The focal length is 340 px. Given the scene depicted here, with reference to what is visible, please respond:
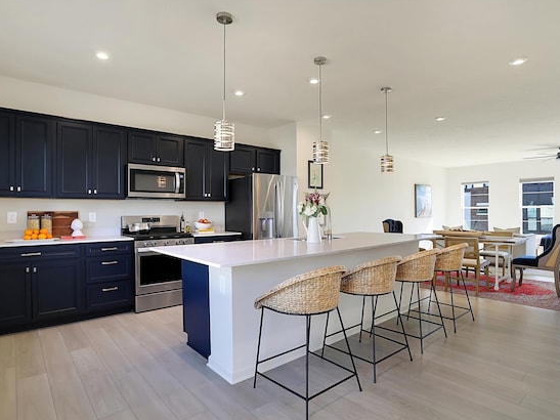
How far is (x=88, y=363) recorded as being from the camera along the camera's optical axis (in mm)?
2786

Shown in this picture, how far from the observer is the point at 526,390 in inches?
87.1

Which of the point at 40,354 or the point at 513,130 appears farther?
the point at 513,130

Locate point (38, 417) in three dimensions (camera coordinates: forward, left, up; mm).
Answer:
(2066, 1433, -1233)

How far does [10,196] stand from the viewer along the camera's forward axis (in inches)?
144

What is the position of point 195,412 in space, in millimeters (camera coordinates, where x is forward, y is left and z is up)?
(2074, 515, -1230)

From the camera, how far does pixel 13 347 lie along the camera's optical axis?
10.3ft

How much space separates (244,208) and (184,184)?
909 millimetres

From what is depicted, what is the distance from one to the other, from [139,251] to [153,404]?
230 cm

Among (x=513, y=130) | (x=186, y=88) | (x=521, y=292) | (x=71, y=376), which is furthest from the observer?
(x=513, y=130)

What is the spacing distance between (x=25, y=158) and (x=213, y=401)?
3.27 meters

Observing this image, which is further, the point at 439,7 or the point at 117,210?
the point at 117,210

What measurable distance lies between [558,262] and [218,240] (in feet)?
16.0

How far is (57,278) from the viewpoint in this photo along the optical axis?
146 inches

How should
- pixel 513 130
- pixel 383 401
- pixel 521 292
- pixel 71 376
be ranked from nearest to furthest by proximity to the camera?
1. pixel 383 401
2. pixel 71 376
3. pixel 521 292
4. pixel 513 130

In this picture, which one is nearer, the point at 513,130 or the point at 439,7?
the point at 439,7

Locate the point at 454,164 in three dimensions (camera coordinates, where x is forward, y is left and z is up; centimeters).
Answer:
(987, -517, 135)

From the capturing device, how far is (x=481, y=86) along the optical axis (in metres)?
3.85

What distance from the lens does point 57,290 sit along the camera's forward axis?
3.71 meters

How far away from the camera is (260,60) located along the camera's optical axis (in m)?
3.30

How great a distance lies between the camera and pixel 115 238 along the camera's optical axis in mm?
4189

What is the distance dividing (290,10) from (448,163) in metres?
8.68

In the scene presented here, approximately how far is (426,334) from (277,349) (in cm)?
155
